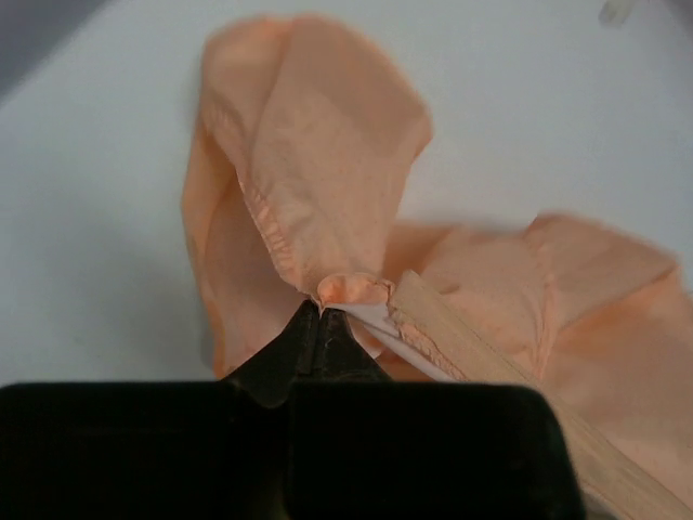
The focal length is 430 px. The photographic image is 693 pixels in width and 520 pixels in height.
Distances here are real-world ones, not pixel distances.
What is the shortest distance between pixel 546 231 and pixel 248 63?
0.276 m

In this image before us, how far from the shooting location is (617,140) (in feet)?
1.226

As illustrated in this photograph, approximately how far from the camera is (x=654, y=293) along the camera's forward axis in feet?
1.200

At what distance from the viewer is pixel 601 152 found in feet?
1.219

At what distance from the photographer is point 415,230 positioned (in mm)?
345

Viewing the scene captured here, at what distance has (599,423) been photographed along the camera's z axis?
0.340 meters

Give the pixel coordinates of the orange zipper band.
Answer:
[476, 352]

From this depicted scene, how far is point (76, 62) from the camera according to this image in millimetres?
303

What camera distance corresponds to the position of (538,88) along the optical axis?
36.1cm

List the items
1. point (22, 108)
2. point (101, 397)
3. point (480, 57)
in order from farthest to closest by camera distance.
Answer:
point (480, 57) > point (22, 108) > point (101, 397)

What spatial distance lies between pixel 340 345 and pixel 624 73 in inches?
16.43

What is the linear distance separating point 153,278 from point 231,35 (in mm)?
189

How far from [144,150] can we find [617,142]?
39.7 cm

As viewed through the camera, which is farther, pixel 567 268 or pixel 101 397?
pixel 567 268

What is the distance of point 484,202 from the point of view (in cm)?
35.5

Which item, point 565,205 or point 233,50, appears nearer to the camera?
point 233,50

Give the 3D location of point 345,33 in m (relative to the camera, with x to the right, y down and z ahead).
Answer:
(0.006, -0.181, 0.331)

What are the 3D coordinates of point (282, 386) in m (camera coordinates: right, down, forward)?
(-0.010, 0.022, 0.078)
